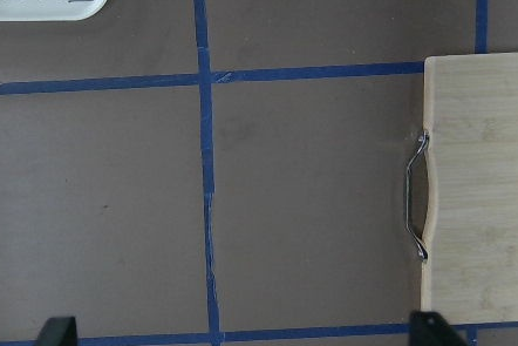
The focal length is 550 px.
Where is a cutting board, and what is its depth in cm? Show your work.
Position in the image: (497, 109)
Endpoints: (496, 54), (496, 320)
Apparent size = 320 - 54 = 266 px
Real size ~ 23.4 cm
Depth = focal length * real size / apparent size = 550 * 23.4 / 266 = 48.4 cm
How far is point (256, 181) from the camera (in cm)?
48.1
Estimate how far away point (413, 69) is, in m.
0.466
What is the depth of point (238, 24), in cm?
46.3
